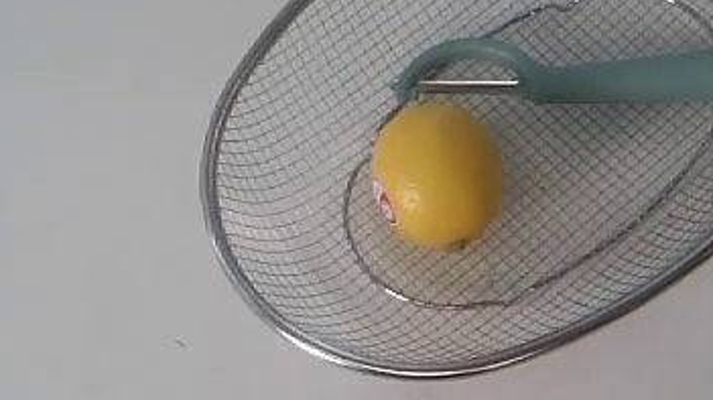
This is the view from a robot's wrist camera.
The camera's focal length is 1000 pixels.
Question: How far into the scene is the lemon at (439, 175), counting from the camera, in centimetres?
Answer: 42.1cm.

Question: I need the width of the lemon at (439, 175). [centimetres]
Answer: 5.6cm.

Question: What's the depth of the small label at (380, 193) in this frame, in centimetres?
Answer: 43.5cm.

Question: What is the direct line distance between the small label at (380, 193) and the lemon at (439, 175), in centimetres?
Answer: 3.0cm.

